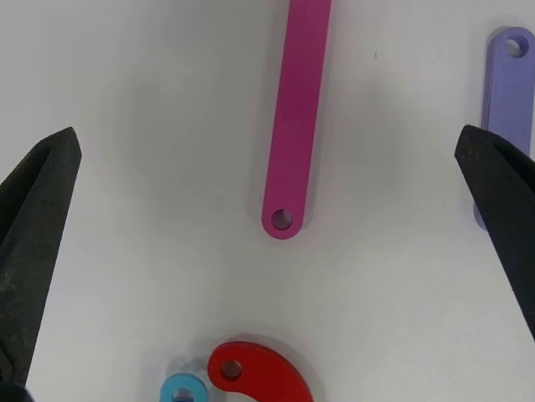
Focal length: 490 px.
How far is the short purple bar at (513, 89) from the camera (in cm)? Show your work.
Physical size ≈ 2.0 cm
Endpoints: (484, 87), (534, 91)
Size in the image = √((534 - 484)² + (91 - 87)²) = 50 px
Depth = focal length · physical size / size in the image = 490 · 2.0 / 50 = 19.6 cm
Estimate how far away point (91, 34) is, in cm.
22.7
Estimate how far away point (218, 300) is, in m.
0.215
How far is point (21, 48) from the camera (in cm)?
22.9
